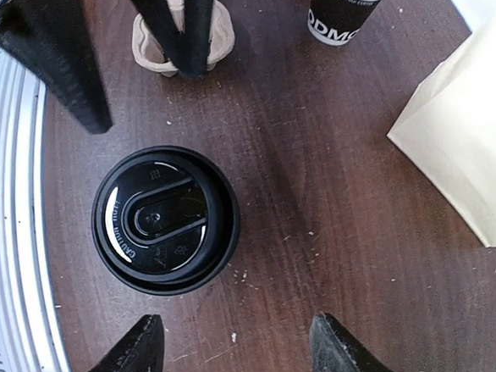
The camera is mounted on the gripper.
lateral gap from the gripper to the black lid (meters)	left 0.04
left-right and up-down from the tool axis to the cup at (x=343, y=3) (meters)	right 0.11, up 0.15
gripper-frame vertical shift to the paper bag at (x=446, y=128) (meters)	up 0.04
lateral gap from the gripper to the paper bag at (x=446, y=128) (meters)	right 0.20
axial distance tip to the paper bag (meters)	0.15
